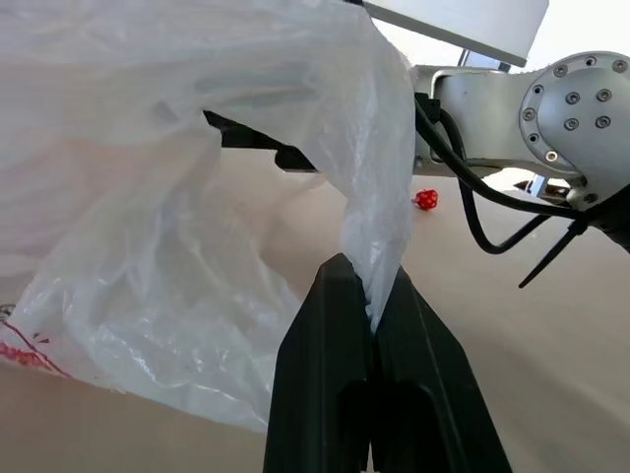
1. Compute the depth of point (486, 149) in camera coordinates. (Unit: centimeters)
Approximately 21.1cm.
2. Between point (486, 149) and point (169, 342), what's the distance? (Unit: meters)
0.184m
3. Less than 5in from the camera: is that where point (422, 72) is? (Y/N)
N.
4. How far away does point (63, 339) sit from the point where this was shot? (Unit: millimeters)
Somewhere near 133mm.
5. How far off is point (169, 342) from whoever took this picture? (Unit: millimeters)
Roughly 127mm.
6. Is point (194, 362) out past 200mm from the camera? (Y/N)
N.
